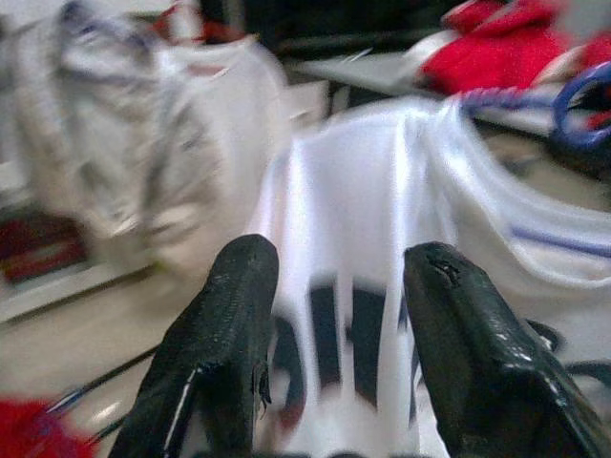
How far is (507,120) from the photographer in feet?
1.873

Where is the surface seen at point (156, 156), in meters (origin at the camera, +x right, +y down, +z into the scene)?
(-0.255, -0.126, 0.633)

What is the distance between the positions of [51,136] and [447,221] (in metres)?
0.640

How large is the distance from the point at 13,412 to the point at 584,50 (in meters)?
1.218

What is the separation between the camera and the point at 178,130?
627 millimetres

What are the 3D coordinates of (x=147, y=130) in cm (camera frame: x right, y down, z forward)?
(-25.5, -16.0, 60.0)

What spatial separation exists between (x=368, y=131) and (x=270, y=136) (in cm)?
56.2

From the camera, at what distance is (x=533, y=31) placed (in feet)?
2.451

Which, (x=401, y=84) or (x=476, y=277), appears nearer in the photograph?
(x=476, y=277)

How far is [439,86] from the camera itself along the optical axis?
2.168 feet

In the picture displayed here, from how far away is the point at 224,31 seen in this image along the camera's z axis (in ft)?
2.256

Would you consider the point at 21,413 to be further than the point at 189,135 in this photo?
Yes

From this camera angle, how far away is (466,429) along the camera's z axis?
6.5 cm

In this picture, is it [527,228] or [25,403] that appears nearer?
[527,228]

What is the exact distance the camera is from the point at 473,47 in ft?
2.219

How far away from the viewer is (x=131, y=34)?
578 millimetres

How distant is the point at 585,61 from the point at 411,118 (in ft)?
1.808
